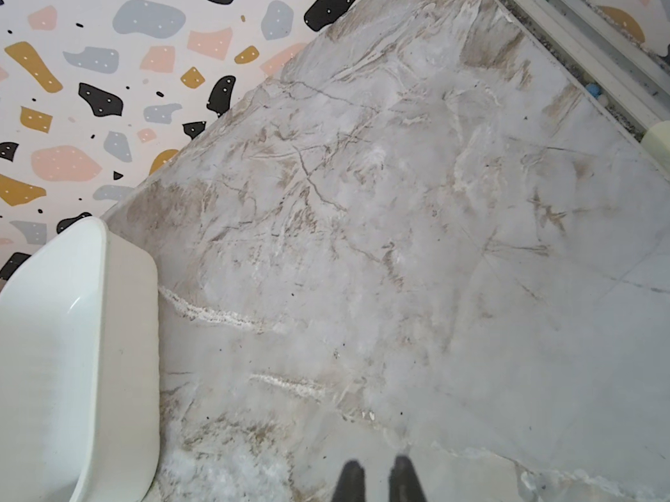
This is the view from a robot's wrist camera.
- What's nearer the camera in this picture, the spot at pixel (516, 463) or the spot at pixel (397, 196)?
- the spot at pixel (516, 463)
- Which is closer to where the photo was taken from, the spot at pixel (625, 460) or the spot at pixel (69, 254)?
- the spot at pixel (625, 460)
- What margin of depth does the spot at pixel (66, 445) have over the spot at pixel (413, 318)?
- about 138 millimeters
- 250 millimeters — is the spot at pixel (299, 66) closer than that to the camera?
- nope
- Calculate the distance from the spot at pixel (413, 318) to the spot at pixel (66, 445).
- about 340 millimeters
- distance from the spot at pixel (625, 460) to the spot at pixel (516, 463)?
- about 50 millimeters
